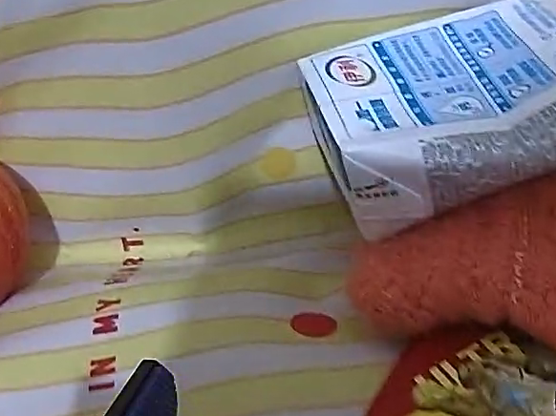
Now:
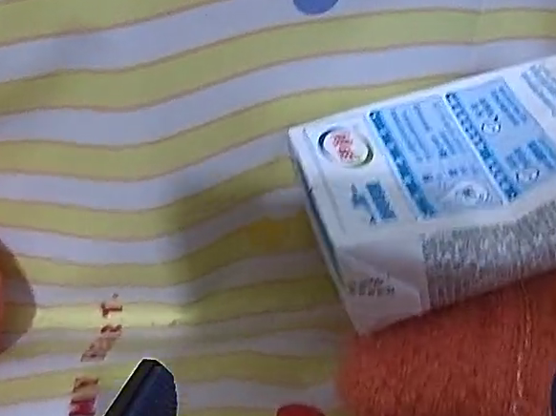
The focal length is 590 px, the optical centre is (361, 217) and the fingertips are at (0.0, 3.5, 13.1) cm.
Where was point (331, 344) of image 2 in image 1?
[343, 260]
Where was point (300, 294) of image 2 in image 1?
[313, 220]
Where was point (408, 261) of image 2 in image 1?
[410, 165]
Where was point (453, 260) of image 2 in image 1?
[451, 162]
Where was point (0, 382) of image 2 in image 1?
[26, 310]
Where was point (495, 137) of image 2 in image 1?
[489, 59]
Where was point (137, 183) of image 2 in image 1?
[156, 111]
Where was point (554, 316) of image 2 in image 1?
[550, 219]
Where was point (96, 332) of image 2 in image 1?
[118, 265]
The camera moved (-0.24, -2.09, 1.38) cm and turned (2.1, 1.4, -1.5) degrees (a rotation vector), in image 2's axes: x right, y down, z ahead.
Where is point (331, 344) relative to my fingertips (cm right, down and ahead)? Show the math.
Same point in image 1: (343, 260)
Lens distortion: small
With the camera's turn undone = (343, 260) rotated by (-2.1, -1.4, 1.5) degrees = (327, 281)
Shift in y = 281 − 344 = -63 px
Pixels from centre = 281 − 217 = 64 px
Depth = (focal length × move down − pixels from centre × move ahead) / shift = (590 × (-2.09) − 64 × 1.38) / (-63) = (-1233.1 − 88.32) / (-63) = -1321.42 / (-63) = 21.0 cm
Right of the camera = (x − centre x) × depth / focal length = (331 − 361) × 21.0 / 590 = -1.1 cm
Down from the camera = (y − centre y) × depth / focal length = (344 − 217) × 21.0 / 590 = 4.5 cm
Offset = (right, down, depth) − fingertips = (-1.1, 4.5, 21.0) − (0.0, 3.5, 13.1) = (-1.1, 1.0, 7.9) cm
Is that point where the fingertips would close? no
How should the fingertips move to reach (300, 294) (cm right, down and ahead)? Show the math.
Same point in image 1: (313, 220)
Lens distortion: small
With the camera's turn undone = (313, 220) rotated by (-2.1, -1.4, 1.5) degrees = (298, 240)
Shift in y = 240 − 294 = -54 px
Pixels from centre = 240 − 217 = 23 px
Depth = (focal length × move down − pixels from centre × move ahead) / shift = (590 × (-2.09) − 23 × 1.38) / (-54) = (-1233.1 − 31.74) / (-54) = -1264.84 / (-54) = 23.4 cm
Right of the camera = (x − centre x) × depth / focal length = (300 − 361) × 23.4 / 590 = -2.4 cm
Down from the camera = (y − centre y) × depth / focal length = (294 − 217) × 23.4 / 590 = 3.1 cm
Offset = (right, down, depth) − fingertips = (-2.4, 3.1, 23.4) − (0.0, 3.5, 13.1) = (-2.4, -0.4, 10.3) cm
Is that point where the fingertips would close? no
